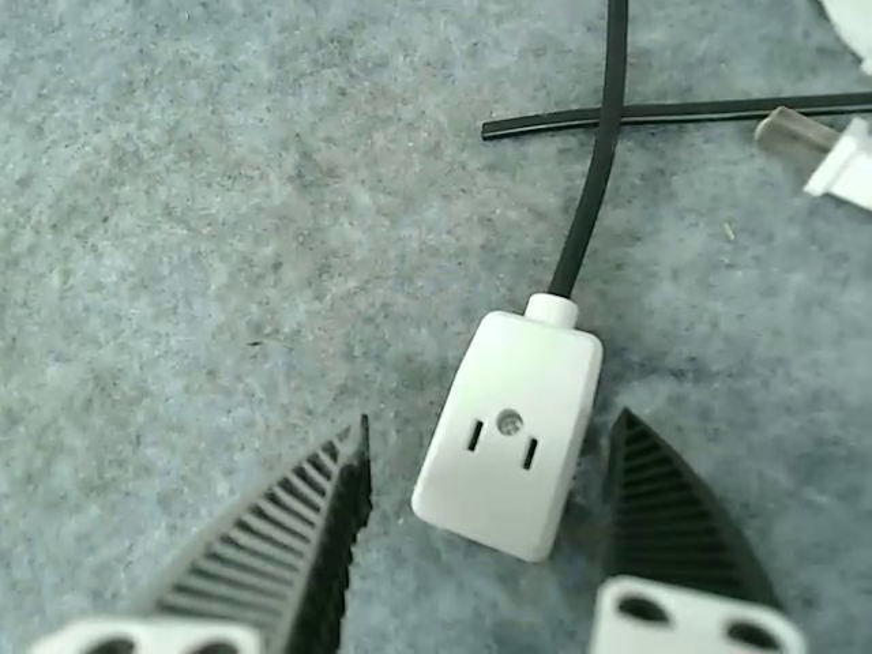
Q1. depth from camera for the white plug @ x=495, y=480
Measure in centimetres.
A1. I'd estimate 12.4 centimetres.

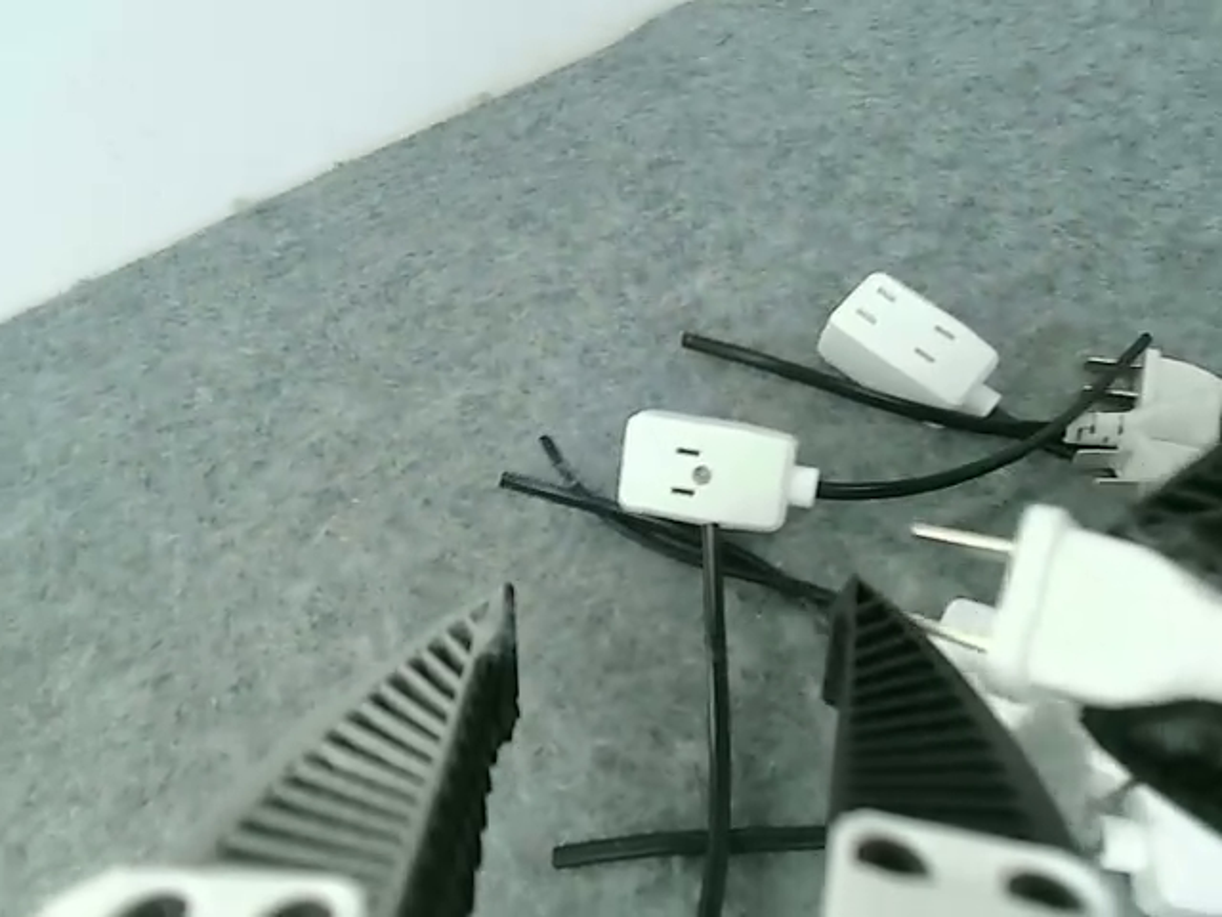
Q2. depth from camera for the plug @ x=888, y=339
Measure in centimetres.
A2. I'd estimate 27.1 centimetres.

